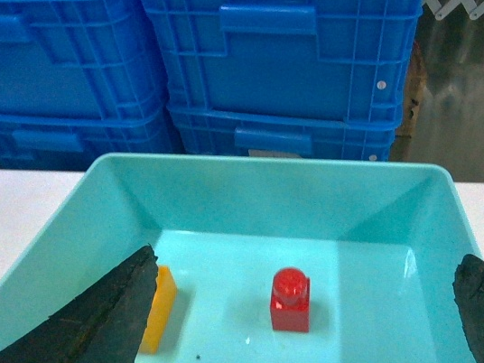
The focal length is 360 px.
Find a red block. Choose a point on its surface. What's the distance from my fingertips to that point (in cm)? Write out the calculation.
Where the fingertips would meet: pixel (305, 261), depth ≈ 10.1 cm
Red block: pixel (290, 299), depth ≈ 27.6 cm
Ahead = object depth − fingertip depth = 27.6 − 10.1 = 17.5 cm
Right of the fingertips ≈ 0.4 cm
Down from the fingertips ≈ 6.8 cm
Straight-line distance = √(ahead² + right² + down²) = √(17.5² + 0.4² + 6.8²) = 18.8 cm
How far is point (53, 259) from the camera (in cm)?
28.0
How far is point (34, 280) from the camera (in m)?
0.263
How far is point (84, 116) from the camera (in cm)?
48.9
